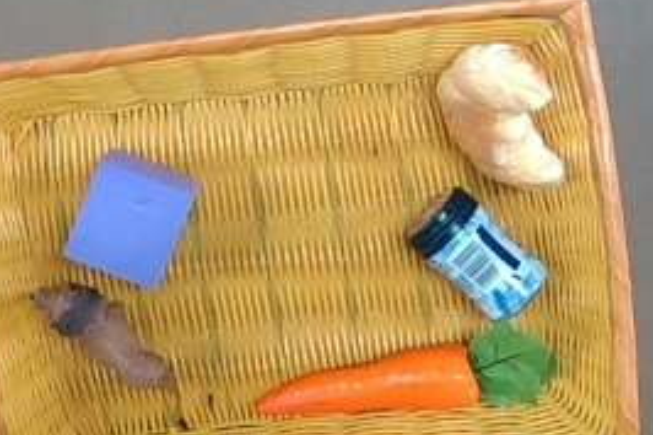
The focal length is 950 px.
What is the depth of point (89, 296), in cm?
57.1
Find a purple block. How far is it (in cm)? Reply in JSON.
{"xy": [141, 202], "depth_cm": 55.0}
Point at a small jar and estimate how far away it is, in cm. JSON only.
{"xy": [457, 234], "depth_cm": 56.7}
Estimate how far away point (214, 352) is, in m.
0.625
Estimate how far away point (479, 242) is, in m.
0.568
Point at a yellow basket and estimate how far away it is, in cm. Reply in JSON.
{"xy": [310, 131], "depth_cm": 60.3}
